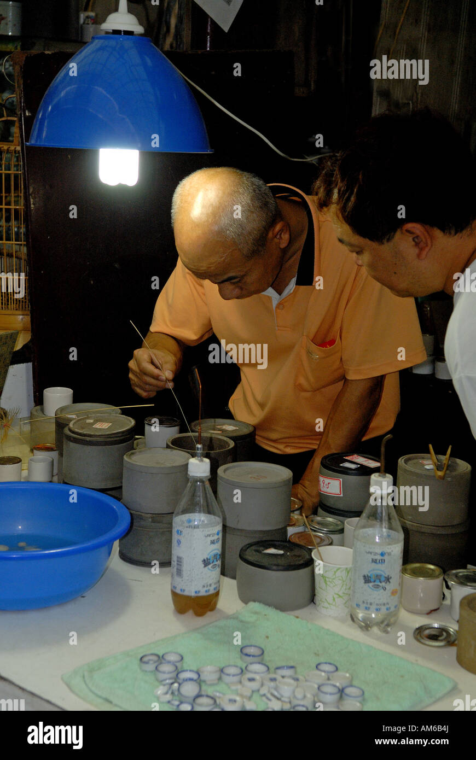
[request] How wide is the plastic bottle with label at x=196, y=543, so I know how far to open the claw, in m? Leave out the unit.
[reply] 0.07
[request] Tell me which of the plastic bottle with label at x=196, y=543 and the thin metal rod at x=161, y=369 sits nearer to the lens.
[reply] plastic bottle with label
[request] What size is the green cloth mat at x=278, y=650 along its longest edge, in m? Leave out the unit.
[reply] 0.49
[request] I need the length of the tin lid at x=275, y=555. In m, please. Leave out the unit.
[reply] 0.10
